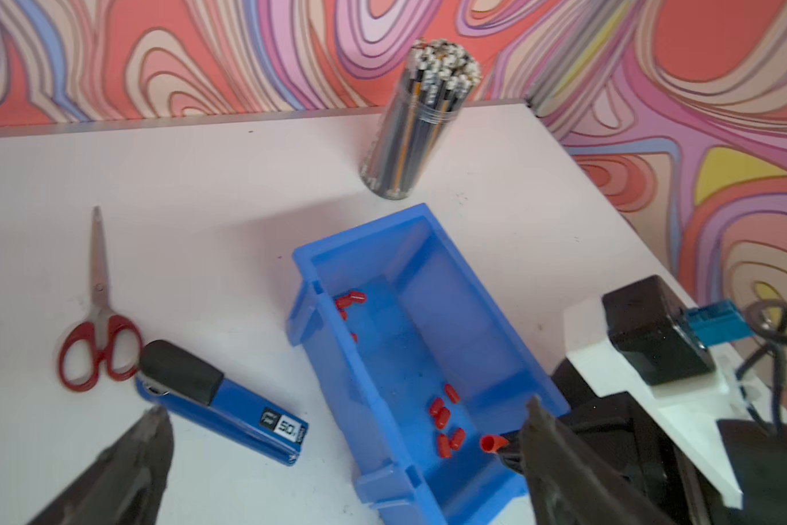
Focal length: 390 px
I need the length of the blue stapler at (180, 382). approx. 0.141m
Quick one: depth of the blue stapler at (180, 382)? approx. 0.289m
